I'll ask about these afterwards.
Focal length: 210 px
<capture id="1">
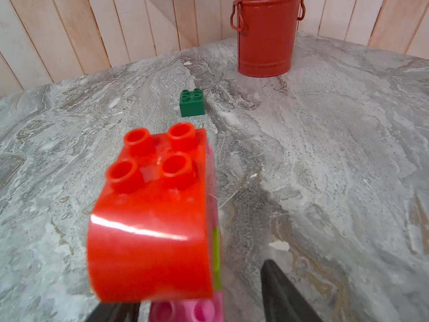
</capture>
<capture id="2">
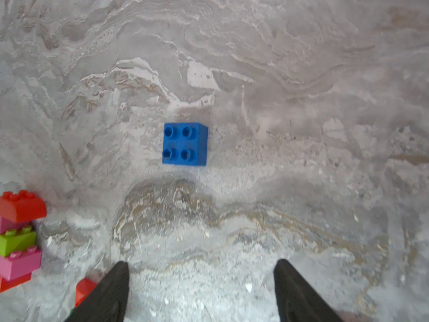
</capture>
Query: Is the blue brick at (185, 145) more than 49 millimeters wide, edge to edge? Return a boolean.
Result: False
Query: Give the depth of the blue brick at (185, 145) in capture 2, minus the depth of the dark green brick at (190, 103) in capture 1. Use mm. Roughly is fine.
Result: -108
